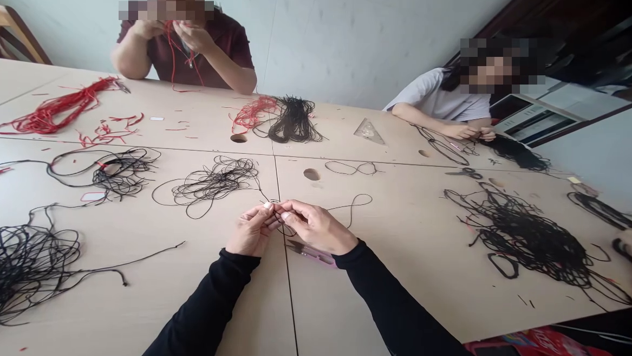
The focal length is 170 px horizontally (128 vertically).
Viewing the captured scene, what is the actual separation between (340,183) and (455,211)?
33.9cm

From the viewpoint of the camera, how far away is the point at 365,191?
19.70 inches

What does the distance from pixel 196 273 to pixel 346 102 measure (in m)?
2.265

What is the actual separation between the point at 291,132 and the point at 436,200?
20.08 inches

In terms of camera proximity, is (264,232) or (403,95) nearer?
(264,232)

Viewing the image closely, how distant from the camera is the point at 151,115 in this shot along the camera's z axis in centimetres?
41.9

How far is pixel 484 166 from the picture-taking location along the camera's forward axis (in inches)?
33.72

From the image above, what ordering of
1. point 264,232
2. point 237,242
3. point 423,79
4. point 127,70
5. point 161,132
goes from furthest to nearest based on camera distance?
point 423,79
point 127,70
point 161,132
point 264,232
point 237,242

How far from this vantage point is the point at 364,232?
403mm

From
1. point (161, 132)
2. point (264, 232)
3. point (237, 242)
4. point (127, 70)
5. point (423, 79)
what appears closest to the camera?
point (237, 242)

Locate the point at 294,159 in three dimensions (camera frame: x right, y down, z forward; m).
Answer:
(-0.066, -0.070, 0.492)

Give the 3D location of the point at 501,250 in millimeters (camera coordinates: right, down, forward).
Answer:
(432, 231, 522)

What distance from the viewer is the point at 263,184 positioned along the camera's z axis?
0.394 meters

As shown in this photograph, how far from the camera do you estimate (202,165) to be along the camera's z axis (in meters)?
0.364

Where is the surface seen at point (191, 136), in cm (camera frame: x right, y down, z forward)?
(-35.0, -15.5, 42.0)

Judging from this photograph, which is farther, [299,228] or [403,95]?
[403,95]

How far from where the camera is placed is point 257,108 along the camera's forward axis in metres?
0.627

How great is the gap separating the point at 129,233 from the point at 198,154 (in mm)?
261

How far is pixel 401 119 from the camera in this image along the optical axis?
0.959 meters

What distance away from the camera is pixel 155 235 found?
24.0 centimetres

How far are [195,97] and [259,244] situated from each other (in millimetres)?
696

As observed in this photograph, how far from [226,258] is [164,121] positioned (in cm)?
54.0

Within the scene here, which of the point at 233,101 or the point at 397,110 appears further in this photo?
the point at 397,110
